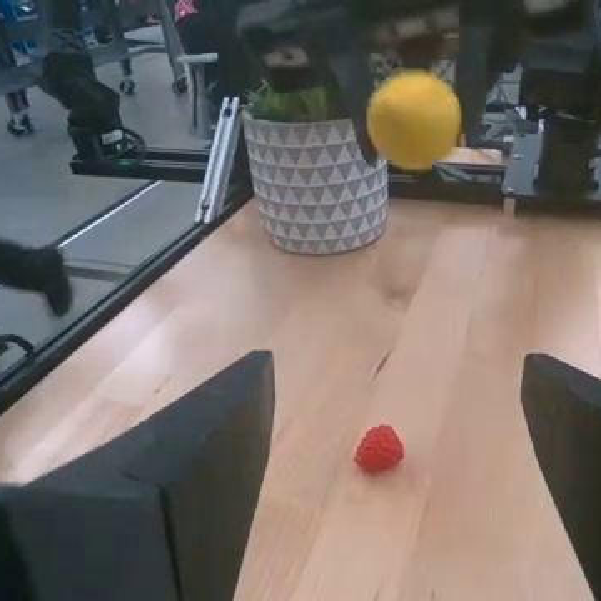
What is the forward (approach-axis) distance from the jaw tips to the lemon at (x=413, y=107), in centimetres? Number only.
15.4
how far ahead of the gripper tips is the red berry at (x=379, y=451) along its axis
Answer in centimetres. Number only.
15.0
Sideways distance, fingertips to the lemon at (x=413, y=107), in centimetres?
right: 1.6
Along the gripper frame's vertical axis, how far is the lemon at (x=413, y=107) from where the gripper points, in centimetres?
up: 5.0
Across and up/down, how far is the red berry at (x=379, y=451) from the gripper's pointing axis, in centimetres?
right: 0.5, down: 12.7
